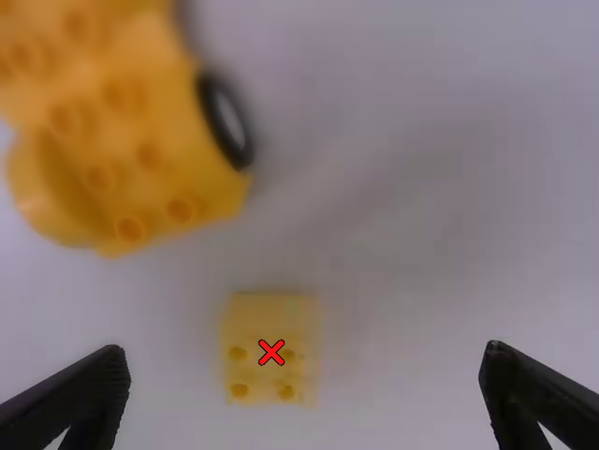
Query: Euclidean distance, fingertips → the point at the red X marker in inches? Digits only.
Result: 0.9
